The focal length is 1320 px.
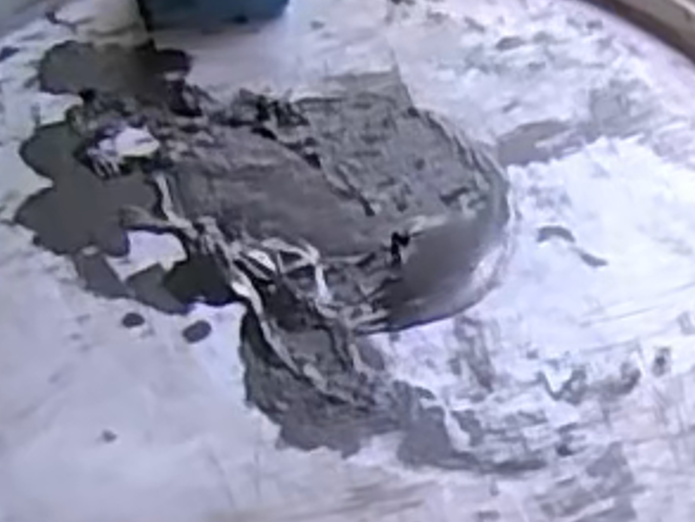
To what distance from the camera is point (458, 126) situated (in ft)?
1.198

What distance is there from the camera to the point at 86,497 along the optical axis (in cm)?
28.3

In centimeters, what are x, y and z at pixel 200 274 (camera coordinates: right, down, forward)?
(-3.6, 0.3, 32.5)

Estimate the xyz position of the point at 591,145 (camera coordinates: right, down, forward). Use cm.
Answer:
(6.8, -3.2, 36.4)

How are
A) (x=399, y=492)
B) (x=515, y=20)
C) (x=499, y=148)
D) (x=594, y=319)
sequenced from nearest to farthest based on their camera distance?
(x=399, y=492) → (x=594, y=319) → (x=499, y=148) → (x=515, y=20)

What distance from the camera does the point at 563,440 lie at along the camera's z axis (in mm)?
299

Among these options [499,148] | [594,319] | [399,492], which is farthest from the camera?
[499,148]

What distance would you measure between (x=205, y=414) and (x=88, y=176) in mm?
81

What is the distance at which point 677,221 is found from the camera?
346 mm

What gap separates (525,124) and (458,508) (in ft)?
0.412

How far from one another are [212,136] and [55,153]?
0.135ft

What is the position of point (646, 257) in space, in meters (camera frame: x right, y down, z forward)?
(0.077, -0.001, 0.338)

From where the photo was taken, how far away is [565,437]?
0.299 metres

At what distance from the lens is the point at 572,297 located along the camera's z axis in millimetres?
327

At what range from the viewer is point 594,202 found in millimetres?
349

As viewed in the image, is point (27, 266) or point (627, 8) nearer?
point (27, 266)

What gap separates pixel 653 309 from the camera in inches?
12.83

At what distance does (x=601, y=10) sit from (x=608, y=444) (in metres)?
0.160

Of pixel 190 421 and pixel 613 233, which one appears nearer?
pixel 190 421

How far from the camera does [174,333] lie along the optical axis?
31.4 centimetres

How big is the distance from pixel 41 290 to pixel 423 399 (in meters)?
0.095

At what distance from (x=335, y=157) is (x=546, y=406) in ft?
0.305
